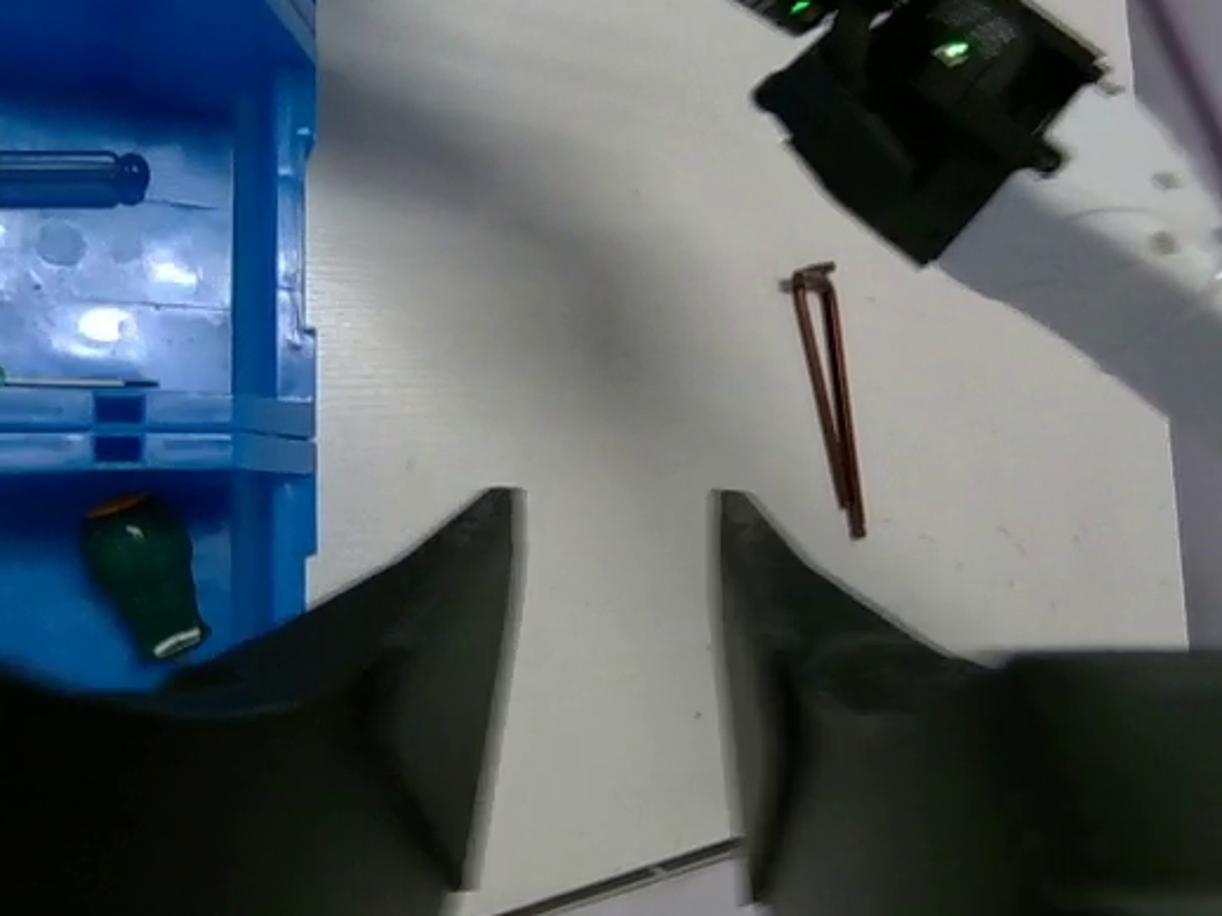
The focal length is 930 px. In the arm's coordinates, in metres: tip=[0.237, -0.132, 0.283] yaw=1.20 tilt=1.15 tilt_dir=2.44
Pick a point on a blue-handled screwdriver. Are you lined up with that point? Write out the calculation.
Blue-handled screwdriver: pixel (41, 180)
Where the gripper would land if lowered straight down: (281, 529)
Gap right in the image ≈ -0.081 m
Gap up in the image ≈ 0.126 m
Image right, in the arm's axes = (cos(yaw), sin(yaw)) = (cos(1.20), sin(1.20)) = (0.362, 0.932)
Image up, in the arm's axes = (-sin(yaw), cos(yaw)) = (-0.932, 0.362)
Move = gap right × image right + gap up × image up = -0.081 × (0.362, 0.932) + 0.126 × (-0.932, 0.362) = (-0.147, -0.030) m
Goal = tip + move = (0.237, -0.132) + (-0.147, -0.030) = (0.090, -0.162) m
Distance to move = √((-0.147)² + (-0.030)²) = 0.150 m
Lined up (within 0.02 m)? 0.150 ≥ 0.02, so no
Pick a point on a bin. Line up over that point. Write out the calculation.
Bin: pixel (267, 114)
Where the gripper would land if lowered straight down: (281, 529)
Gap right in the image ≈ -0.014 m
Gap up in the image ≈ 0.154 m
Image right, in the arm's axes = (cos(yaw), sin(yaw)) = (cos(1.20), sin(1.20)) = (0.362, 0.932)
Image up, in the arm's axes = (-sin(yaw), cos(yaw)) = (-0.932, 0.362)
Move = gap right × image right + gap up × image up = -0.014 × (0.362, 0.932) + 0.154 × (-0.932, 0.362) = (-0.149, 0.043) m
Goal = tip + move = (0.237, -0.132) + (-0.149, 0.043) = (0.088, -0.089) m
Distance to move = √((-0.149)² + 0.043²) = 0.155 m
Lined up before moving (within 0.02 m)? 0.155 ≥ 0.02, so no
